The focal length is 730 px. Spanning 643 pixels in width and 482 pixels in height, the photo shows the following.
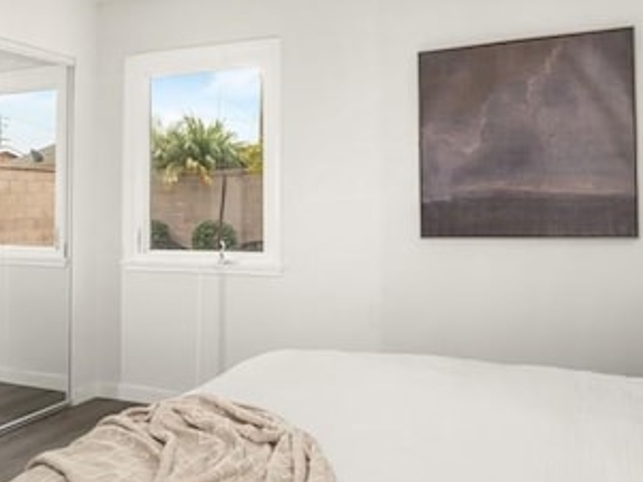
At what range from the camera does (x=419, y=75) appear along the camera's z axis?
3.77 meters

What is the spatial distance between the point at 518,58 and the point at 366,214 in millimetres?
1073

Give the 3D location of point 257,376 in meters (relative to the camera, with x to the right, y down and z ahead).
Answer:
(-0.24, 0.49, 2.67)

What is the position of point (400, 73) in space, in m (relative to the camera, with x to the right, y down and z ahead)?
(0.40, -0.88, 3.83)

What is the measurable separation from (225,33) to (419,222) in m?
1.60

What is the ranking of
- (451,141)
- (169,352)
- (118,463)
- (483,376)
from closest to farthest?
(118,463) < (483,376) < (451,141) < (169,352)

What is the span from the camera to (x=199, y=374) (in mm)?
4323

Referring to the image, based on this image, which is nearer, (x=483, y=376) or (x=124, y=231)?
(x=483, y=376)

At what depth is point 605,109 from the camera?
136 inches

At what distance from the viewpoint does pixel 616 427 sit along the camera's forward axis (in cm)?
217

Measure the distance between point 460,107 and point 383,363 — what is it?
1453 millimetres

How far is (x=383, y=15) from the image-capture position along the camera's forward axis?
3.85 m

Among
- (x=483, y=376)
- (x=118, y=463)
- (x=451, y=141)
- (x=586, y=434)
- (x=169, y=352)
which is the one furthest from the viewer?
(x=169, y=352)

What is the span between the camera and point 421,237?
3812 mm

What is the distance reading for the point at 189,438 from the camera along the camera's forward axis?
1.89m

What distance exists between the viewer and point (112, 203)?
14.7ft

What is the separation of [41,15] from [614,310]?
340cm

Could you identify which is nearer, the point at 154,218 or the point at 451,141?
the point at 451,141

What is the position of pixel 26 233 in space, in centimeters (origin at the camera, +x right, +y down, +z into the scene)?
(-171, -4, 405)

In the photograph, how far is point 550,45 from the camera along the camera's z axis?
353 cm

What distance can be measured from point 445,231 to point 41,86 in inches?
96.5

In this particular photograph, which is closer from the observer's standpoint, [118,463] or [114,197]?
[118,463]

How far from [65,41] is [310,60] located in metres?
1.52
